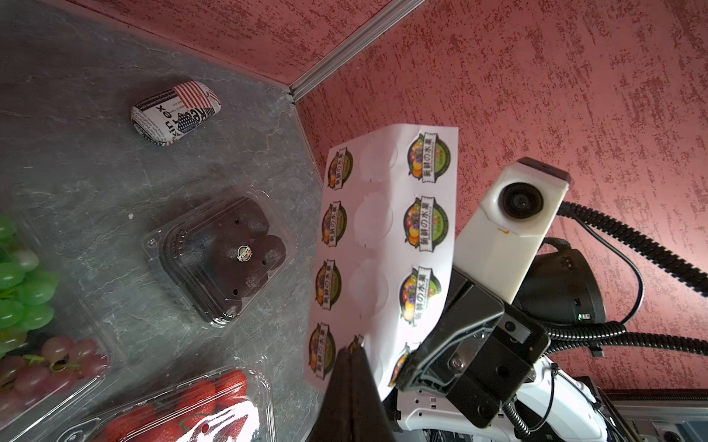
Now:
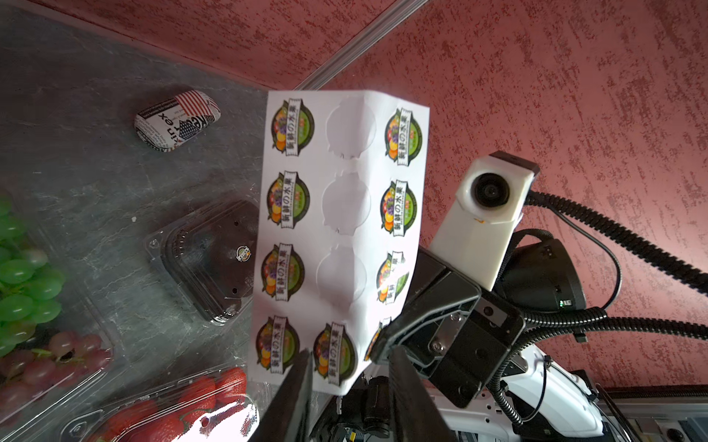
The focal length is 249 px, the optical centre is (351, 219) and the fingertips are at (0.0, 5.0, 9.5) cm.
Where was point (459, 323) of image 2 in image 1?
[481, 340]
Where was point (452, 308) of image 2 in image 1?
[478, 326]
